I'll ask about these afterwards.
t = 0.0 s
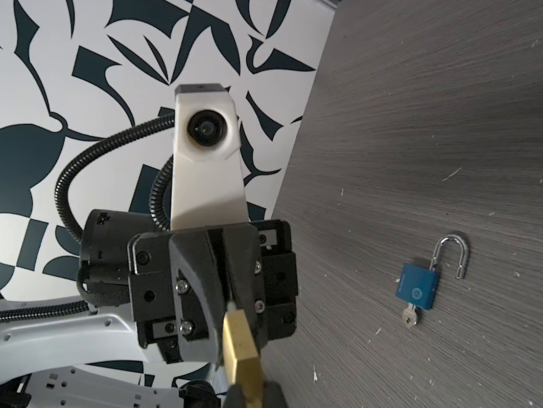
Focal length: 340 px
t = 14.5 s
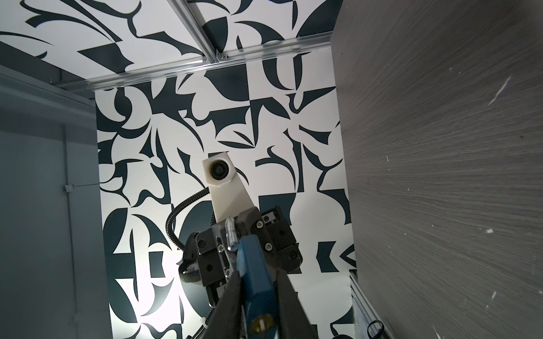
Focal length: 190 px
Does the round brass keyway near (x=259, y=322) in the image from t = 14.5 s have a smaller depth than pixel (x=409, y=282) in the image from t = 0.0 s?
Yes
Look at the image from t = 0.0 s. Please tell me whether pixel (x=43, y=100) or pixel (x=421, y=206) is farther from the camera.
Pixel (x=43, y=100)
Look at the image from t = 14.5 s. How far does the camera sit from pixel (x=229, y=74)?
70.8 centimetres
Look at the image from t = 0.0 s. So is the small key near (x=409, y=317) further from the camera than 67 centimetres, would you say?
No
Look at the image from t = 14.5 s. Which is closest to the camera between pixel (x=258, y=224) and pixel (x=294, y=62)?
Pixel (x=258, y=224)
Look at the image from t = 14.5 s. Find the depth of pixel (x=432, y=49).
22.0 centimetres
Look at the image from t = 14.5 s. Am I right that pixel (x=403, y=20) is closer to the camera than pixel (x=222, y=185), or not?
No
